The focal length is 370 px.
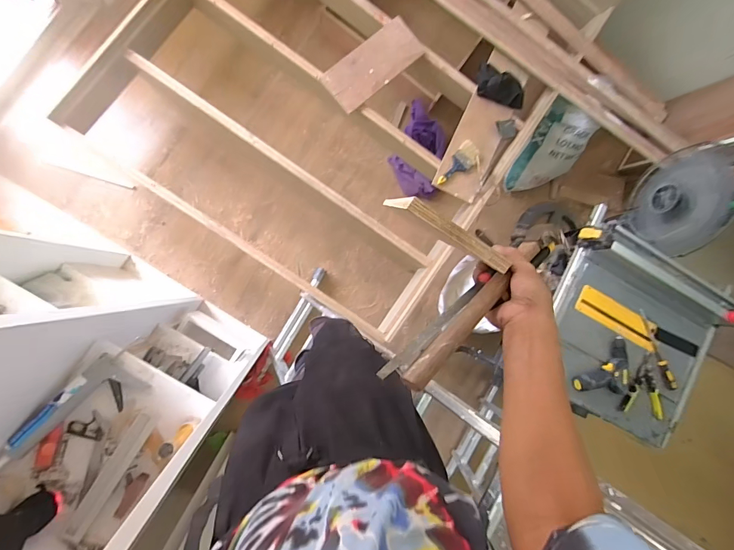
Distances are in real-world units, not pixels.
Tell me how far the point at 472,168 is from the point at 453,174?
8.1cm

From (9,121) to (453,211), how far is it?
2.069 metres

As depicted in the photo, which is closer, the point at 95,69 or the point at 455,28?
the point at 95,69

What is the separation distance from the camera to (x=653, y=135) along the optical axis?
5.201 ft

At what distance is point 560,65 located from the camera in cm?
159.0

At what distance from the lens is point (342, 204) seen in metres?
1.564

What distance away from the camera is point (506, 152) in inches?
64.46

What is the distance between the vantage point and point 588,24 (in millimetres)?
1665

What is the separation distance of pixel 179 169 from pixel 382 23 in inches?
44.05

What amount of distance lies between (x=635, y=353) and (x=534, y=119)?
1.018 meters

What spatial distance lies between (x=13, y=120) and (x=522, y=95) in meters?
2.249

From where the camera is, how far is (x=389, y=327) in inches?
62.95

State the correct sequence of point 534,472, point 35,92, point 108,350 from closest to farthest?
1. point 534,472
2. point 108,350
3. point 35,92

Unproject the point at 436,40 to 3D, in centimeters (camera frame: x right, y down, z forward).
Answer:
(34.7, -117.3, 187.3)

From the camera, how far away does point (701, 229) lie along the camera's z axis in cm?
122.4

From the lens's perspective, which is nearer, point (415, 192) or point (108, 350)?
point (108, 350)

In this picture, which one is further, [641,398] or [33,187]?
[33,187]

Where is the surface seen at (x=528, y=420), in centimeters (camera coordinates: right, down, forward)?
(16.7, 15.1, 38.9)

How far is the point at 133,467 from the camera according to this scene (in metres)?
0.979

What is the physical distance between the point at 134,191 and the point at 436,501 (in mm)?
1864

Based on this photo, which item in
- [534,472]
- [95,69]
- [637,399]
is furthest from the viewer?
[95,69]

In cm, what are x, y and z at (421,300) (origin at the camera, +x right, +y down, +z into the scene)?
(22.7, 10.5, 155.6)

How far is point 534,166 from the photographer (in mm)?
1859
